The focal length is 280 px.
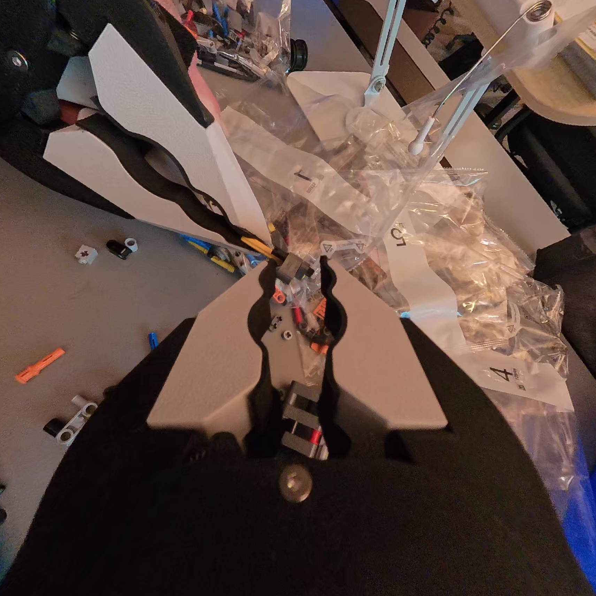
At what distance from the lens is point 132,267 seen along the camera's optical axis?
208mm

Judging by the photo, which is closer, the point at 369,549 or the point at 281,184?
the point at 369,549

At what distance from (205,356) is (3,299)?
0.609 ft

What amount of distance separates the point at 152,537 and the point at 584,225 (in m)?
1.344

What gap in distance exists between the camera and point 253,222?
5.68 inches

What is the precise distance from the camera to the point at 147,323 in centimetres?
19.9

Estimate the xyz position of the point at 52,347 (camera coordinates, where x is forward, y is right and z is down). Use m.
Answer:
(0.177, -0.153, 0.030)

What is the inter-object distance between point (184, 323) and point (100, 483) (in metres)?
0.046

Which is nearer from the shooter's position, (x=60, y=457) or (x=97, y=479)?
(x=97, y=479)

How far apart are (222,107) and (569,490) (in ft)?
1.478

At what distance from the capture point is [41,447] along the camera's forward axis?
0.160m

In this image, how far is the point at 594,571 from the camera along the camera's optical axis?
20.4cm

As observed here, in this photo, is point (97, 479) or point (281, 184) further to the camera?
point (281, 184)

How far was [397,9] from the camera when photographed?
28.4cm

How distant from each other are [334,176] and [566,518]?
31.4 centimetres

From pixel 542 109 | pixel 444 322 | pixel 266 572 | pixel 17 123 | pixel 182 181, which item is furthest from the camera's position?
pixel 444 322

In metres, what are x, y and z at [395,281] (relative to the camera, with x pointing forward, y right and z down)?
(0.249, 0.087, -0.016)

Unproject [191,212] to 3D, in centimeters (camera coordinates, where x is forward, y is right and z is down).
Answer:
(13.7, -5.3, -4.3)

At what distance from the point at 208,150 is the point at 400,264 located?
193mm

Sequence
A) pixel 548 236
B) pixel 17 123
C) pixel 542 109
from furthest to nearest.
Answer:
pixel 548 236 → pixel 542 109 → pixel 17 123

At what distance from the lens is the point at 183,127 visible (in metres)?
0.111

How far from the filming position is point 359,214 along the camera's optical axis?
0.237 m

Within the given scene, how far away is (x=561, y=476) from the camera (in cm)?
22.2
